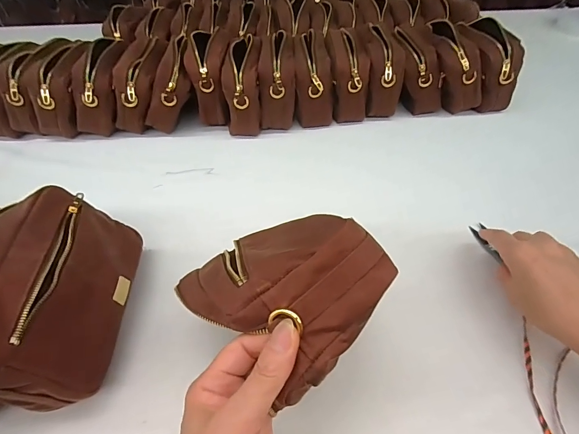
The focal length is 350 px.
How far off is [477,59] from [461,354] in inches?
19.96

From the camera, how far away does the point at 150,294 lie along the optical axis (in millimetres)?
381

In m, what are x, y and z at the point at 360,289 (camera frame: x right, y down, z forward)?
(0.044, 0.045, 0.217)

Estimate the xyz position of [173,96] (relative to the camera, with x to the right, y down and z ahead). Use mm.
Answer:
(-194, -201, 588)

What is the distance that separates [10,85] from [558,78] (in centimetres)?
149.3

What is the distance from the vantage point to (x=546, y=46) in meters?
1.154

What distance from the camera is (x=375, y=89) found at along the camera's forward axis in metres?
0.614

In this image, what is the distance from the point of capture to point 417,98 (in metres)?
0.643

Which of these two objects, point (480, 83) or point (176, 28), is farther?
point (176, 28)

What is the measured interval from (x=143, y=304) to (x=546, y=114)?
1.060m

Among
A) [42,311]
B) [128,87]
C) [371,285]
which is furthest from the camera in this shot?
[128,87]

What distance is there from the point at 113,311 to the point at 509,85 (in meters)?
0.718

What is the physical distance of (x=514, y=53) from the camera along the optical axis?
1.982ft

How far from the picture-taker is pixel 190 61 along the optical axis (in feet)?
1.900

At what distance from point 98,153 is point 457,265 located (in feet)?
1.935

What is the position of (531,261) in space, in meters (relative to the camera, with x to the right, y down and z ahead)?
(0.221, 0.041, 0.320)

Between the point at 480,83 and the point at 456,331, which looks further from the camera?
the point at 480,83

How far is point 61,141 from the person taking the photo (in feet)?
2.113

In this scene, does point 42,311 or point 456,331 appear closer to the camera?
point 42,311

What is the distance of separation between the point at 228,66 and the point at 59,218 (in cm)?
36.7

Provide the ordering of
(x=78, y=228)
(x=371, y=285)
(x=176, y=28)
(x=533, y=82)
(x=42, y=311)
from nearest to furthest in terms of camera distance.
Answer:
1. (x=371, y=285)
2. (x=42, y=311)
3. (x=78, y=228)
4. (x=176, y=28)
5. (x=533, y=82)

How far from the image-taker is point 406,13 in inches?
30.46

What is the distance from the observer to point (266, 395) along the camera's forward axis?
0.647ft
